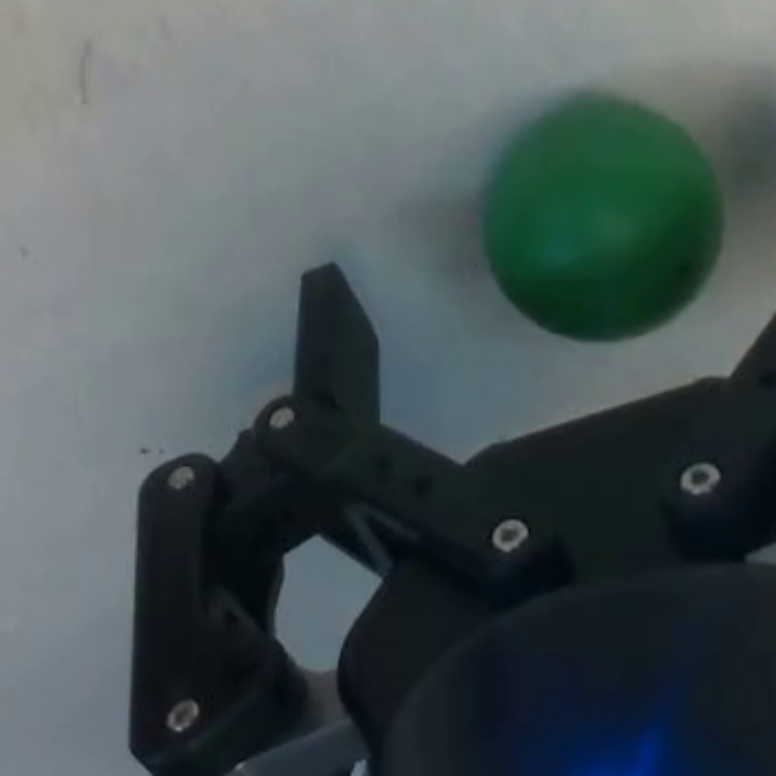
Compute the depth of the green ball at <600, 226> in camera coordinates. approximately 224 millimetres
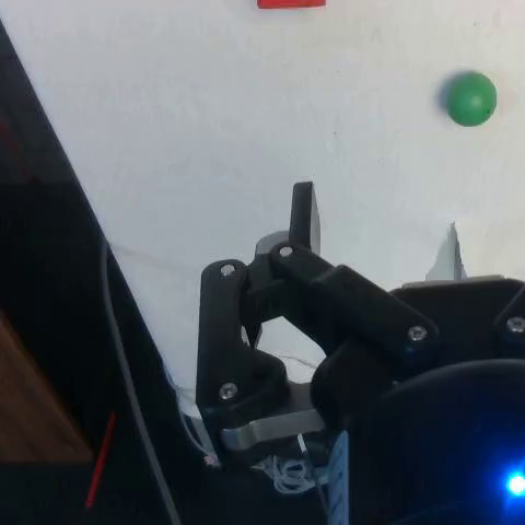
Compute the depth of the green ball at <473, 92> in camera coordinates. approximately 550 millimetres
